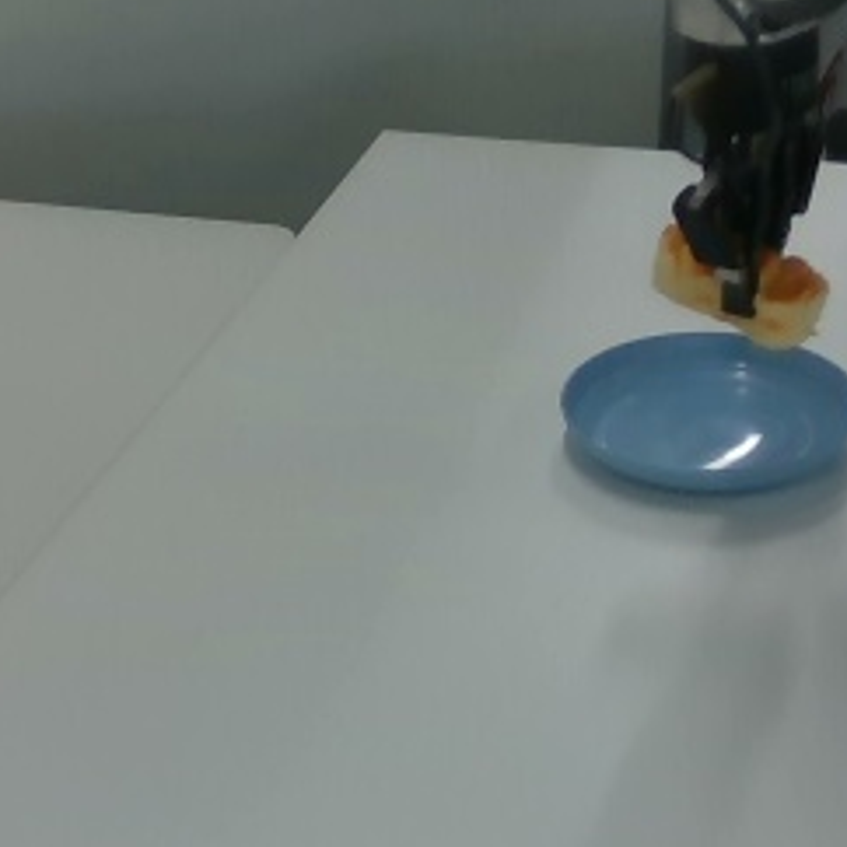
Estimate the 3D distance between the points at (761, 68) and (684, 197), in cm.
8.4
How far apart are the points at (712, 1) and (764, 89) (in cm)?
6.1
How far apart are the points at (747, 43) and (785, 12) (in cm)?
14.0
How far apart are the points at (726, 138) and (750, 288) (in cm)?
10.8
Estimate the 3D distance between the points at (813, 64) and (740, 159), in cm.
6.5
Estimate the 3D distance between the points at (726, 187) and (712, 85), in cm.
6.6
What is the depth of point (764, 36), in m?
1.190
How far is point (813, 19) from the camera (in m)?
1.071
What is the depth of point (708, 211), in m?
1.246
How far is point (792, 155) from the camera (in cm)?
127.7
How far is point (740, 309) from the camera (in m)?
1.322
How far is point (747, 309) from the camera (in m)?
1.326
